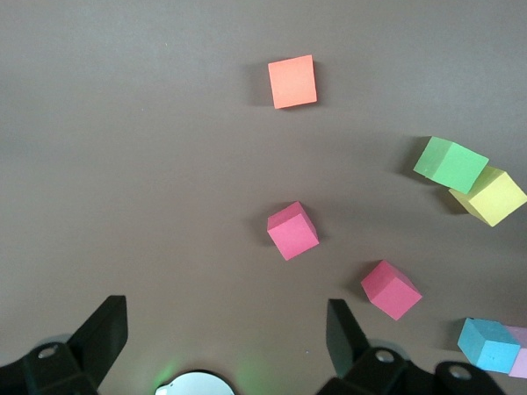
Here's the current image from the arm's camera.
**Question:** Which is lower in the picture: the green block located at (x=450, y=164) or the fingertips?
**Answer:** In the picture, the fingertips appear lower than the green block located at (x=450, y=164).

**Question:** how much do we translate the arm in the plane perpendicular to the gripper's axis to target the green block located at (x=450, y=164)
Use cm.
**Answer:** Approximately 29.9 cm right and 6.8 cm up.

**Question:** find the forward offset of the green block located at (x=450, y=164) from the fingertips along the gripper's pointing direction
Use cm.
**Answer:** 32.9 cm from the fingertips.

